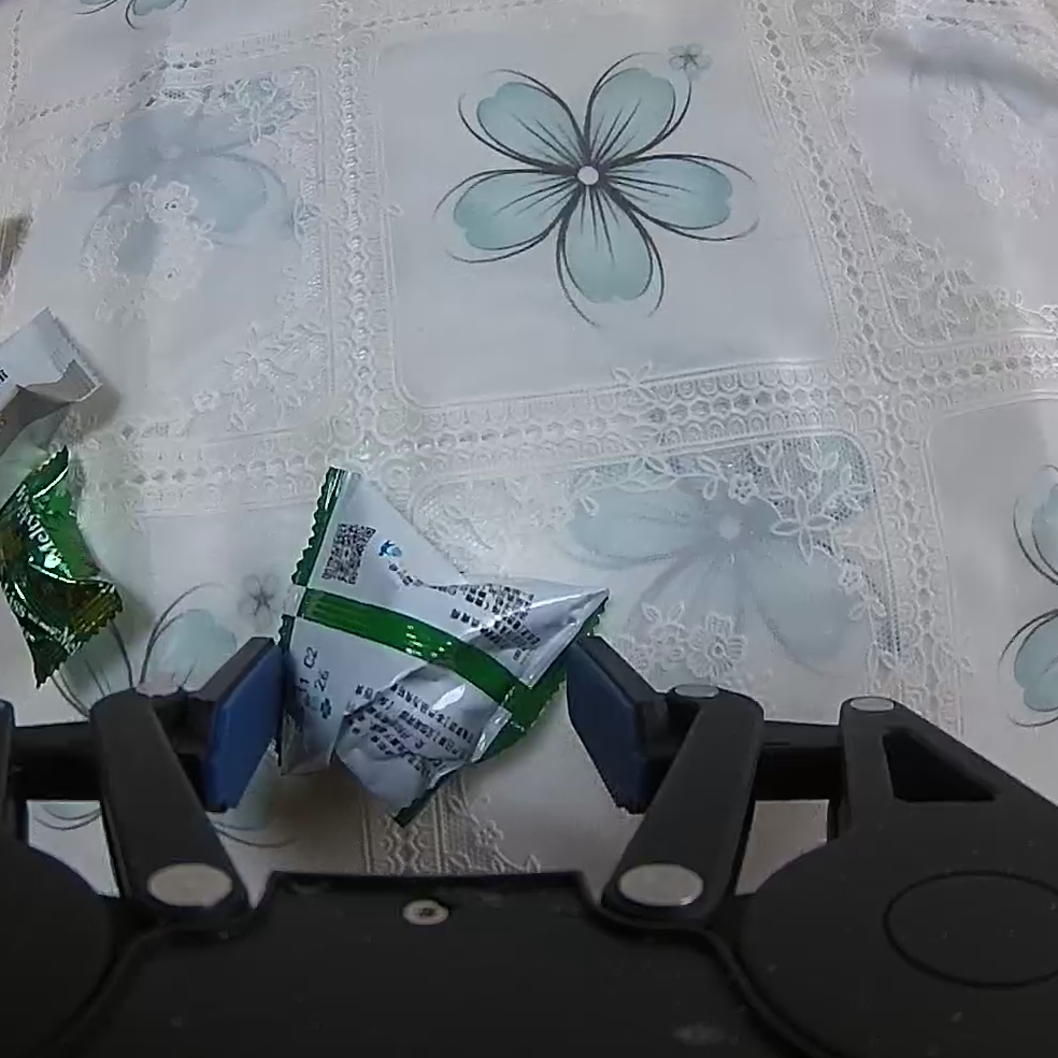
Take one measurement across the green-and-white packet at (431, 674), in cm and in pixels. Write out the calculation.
Physical size ~ 5.0 cm
Edge pixels: (287, 606), (533, 722)
Size in pixels = sqrt((533 - 287)**2 + (722 - 606)**2) = 272 px
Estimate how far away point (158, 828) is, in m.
0.064
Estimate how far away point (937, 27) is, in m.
0.190
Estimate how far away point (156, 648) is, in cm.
18.4
